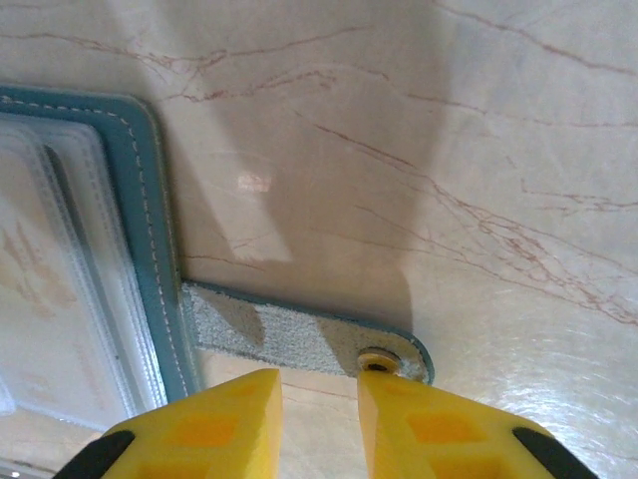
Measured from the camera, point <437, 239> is 0.07 meters away.
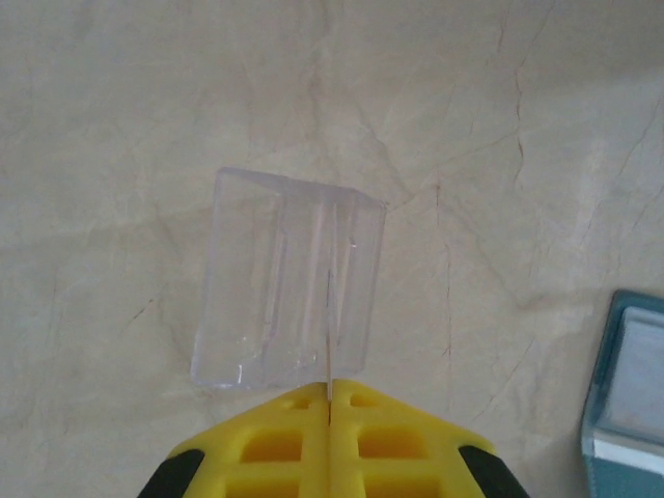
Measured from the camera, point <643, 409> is 0.22 meters away.
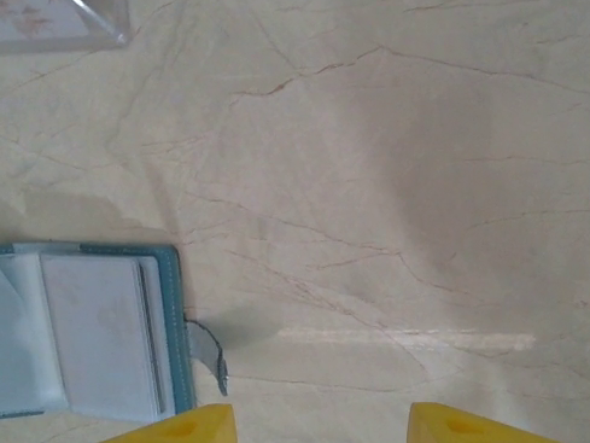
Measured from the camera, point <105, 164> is 0.25 meters away.
